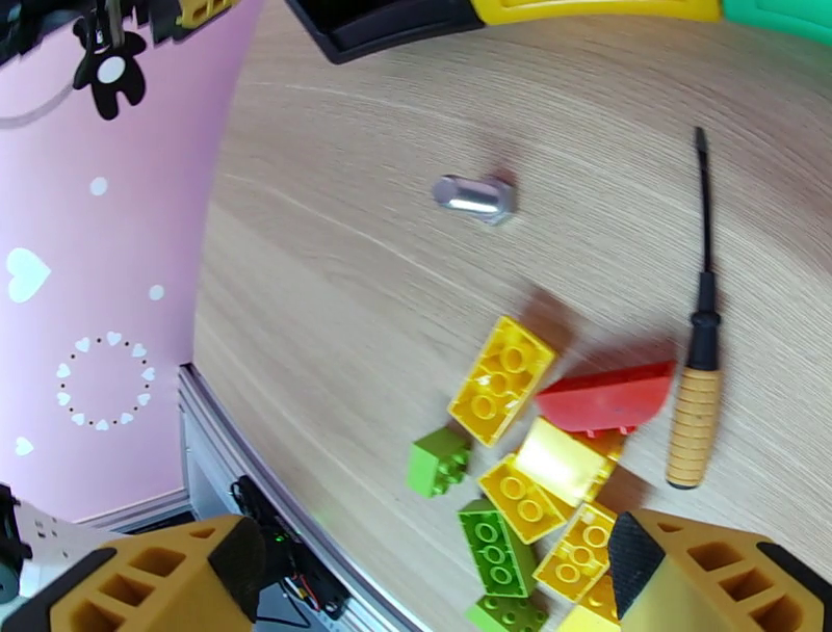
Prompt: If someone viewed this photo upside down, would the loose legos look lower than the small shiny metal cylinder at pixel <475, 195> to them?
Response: no

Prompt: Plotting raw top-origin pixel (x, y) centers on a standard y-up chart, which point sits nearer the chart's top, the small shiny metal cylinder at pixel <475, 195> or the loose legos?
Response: the loose legos

